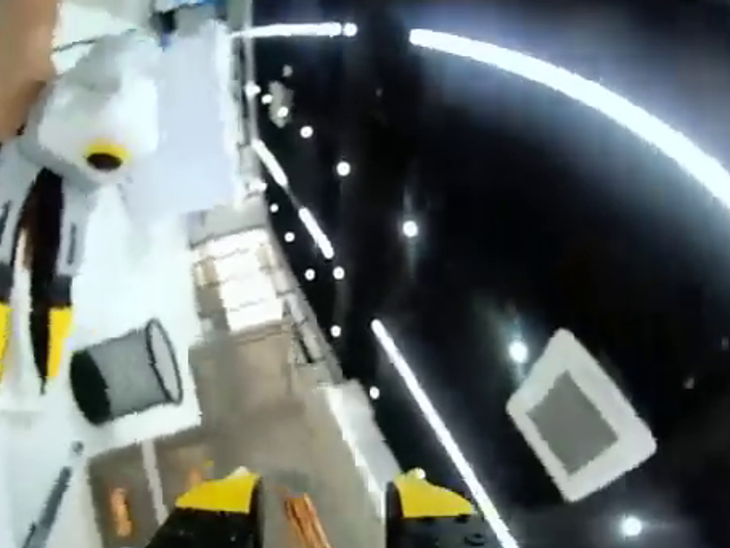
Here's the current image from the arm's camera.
Prompt: Depth estimate for the point at <222, 262>, please. Give it in feet. Round it.
Response: Approximately 20 feet.

Prompt: How far does the point at <394, 352> lie from the point of view of this shot? Give it in feet. Round it.
Response: 13 feet or so.

Prompt: Is the point at <442, 118> or is the point at <213, 547> the farther one from the camera?
Response: The point at <442, 118>, I'd say.

Prompt: dist the point at <442, 118> to the point at <394, 352>? Give it in feet. Round it.
Response: About 9 feet apart.

Prompt: Which is at a greater distance from the camera, the point at <529, 518> or the point at <430, 524>?
Response: That's the point at <529, 518>.

Prompt: How far off is the point at <568, 134> from whoever took this picture? Give it in feet. Round it.
Response: 5 feet.

Prompt: From the point at <222, 262>, how far is the point at <430, 524>? Give it in feet. Round it.
Response: Straight line: 21 feet.

